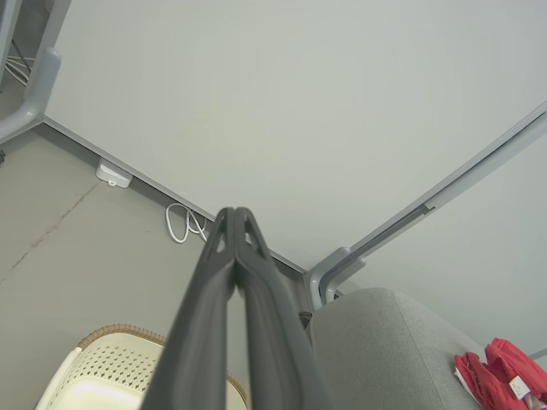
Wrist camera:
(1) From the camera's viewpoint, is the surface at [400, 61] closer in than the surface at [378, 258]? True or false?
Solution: True
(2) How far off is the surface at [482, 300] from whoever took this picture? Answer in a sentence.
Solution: It's roughly 1127mm from the lens.
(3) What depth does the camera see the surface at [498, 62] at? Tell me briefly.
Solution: Depth: 633mm.
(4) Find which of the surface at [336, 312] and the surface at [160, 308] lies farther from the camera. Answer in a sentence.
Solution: The surface at [336, 312] is the more distant one.
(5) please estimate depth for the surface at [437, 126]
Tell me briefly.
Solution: About 716mm.
